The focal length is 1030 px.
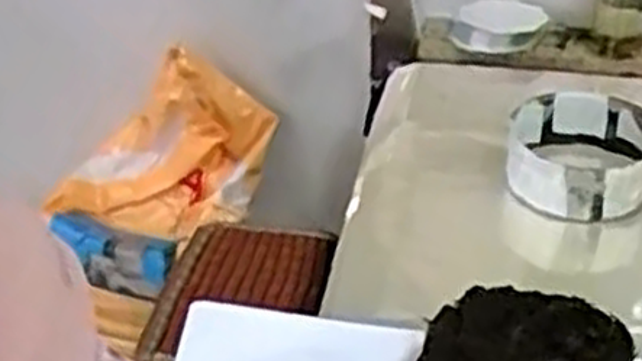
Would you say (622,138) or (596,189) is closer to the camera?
(596,189)

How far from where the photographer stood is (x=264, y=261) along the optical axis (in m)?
1.677

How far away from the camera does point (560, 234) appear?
1.368 m

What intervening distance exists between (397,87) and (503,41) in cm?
24.1

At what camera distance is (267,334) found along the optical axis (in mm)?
1169

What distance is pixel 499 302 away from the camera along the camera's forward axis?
1.085 metres

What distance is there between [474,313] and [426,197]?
42.5 centimetres

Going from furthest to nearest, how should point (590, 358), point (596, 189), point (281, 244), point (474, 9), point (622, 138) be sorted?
1. point (474, 9)
2. point (281, 244)
3. point (622, 138)
4. point (596, 189)
5. point (590, 358)

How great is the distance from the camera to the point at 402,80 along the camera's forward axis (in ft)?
6.122

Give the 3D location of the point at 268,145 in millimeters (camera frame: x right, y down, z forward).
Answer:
(-102, -68, 2053)

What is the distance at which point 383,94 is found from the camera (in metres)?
1.905

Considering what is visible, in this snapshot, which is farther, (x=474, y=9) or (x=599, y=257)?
(x=474, y=9)

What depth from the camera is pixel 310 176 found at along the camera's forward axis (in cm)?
204.0

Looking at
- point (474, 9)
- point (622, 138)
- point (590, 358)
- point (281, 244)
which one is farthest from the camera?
point (474, 9)

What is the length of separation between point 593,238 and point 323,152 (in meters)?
0.766

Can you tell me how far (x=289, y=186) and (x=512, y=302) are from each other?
1031 mm

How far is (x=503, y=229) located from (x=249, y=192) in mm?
735

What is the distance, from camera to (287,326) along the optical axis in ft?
3.877

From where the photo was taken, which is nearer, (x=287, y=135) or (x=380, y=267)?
(x=380, y=267)

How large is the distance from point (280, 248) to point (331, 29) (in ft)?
1.546

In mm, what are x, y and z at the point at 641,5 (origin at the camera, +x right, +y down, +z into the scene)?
(518, -284, 1649)

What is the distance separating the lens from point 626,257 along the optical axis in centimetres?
132.8

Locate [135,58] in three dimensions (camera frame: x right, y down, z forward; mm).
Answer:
(-350, -230, 1994)
